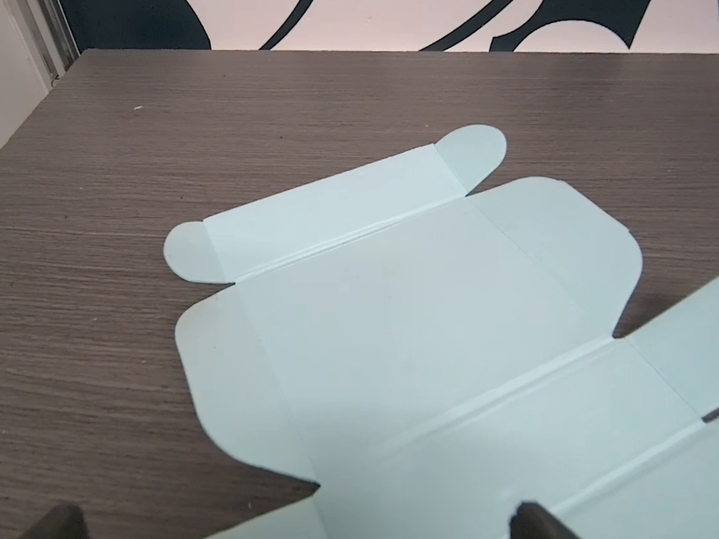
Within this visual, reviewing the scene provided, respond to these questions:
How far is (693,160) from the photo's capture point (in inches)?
12.04

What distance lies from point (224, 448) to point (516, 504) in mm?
108

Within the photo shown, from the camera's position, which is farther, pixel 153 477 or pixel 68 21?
pixel 68 21

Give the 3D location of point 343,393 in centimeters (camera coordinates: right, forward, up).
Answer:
(-0.8, 18.4, -4.8)

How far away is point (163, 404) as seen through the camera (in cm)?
17.3

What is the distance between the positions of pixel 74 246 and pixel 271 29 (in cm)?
28.2

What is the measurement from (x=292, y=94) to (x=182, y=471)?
10.71 inches

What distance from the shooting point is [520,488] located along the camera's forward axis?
0.167 m

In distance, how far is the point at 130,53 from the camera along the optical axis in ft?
1.246

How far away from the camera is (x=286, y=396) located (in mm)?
181

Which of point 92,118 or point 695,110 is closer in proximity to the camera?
point 92,118

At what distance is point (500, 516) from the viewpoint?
160mm

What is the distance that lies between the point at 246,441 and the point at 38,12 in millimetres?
429

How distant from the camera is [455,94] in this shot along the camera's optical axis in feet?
1.146

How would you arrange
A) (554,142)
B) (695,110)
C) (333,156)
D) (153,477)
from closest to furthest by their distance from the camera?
(153,477) < (333,156) < (554,142) < (695,110)

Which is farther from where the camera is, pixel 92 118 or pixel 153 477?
pixel 92 118

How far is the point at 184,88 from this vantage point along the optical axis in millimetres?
342

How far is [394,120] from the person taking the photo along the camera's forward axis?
324mm

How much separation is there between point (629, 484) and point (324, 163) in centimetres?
21.4

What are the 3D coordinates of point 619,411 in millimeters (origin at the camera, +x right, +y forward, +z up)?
(100, 191, -53)

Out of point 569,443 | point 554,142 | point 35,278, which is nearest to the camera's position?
point 569,443

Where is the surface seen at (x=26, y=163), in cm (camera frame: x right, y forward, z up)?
(-22.9, 27.1, 6.9)

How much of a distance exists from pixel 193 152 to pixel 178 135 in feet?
0.084
